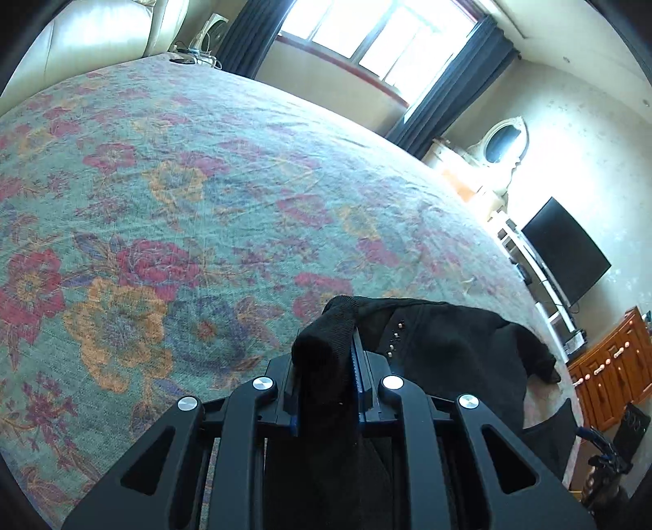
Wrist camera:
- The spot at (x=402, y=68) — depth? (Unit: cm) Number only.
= 222
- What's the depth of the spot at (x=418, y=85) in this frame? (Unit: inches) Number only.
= 94
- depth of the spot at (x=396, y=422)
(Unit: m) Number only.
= 0.07
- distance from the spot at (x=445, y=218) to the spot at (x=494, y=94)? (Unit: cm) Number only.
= 339
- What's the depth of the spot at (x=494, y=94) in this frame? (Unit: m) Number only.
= 2.21
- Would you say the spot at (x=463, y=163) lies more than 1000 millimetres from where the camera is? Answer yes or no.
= Yes.
